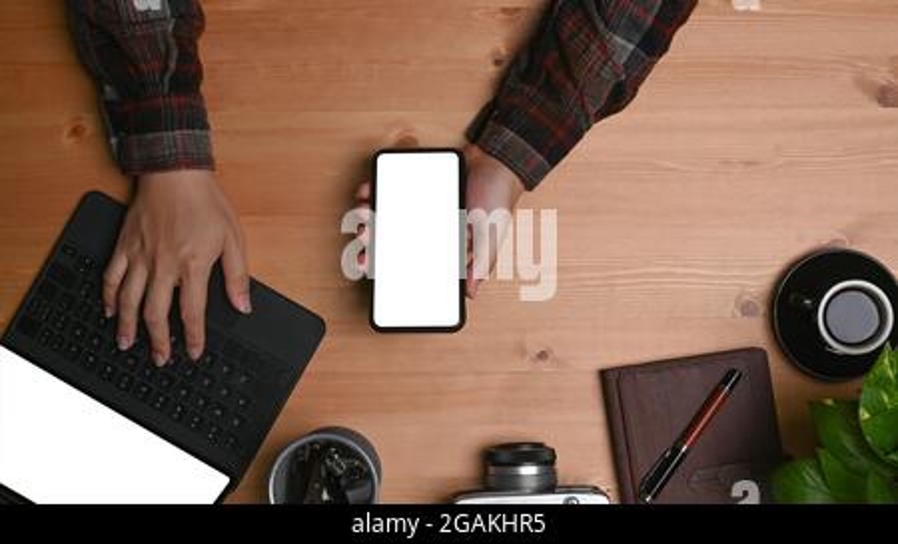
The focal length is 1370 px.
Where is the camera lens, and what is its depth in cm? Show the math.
Position in the image: (521, 467)
Endpoints: (487, 467), (553, 469)
Span in the image = sqrt((553 - 487)^2 + (469 - 467)^2) = 66 px
True span ≈ 5.5 cm
Depth = focal length * true span / span in the image = 1370 * 5.5 / 66 = 114.2 cm
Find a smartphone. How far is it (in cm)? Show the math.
Position in the image: (418, 242)
Endpoints: (418, 150), (418, 331)
Span in the image = 331 - 150 = 181 px
True span ≈ 15.3 cm
Depth = focal length * true span / span in the image = 1370 * 15.3 / 181 = 115.8 cm
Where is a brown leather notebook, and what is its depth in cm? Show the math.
Position in the image: (673, 409)
Endpoints: (605, 405), (781, 445)
Span in the image = sqrt((781 - 605)^2 + (445 - 405)^2) = 180 px
True span ≈ 15.5 cm
Depth = focal length * true span / span in the image = 1370 * 15.5 / 180 = 118.0 cm
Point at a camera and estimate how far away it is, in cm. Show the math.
Position in the image: (527, 479)
Endpoints: (457, 495), (607, 495)
Span in the image = 607 - 457 = 150 px
True span ≈ 12.4 cm
Depth = focal length * true span / span in the image = 1370 * 12.4 / 150 = 113.3 cm
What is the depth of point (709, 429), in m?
1.18
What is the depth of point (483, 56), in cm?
121.1
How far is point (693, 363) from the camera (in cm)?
117.9
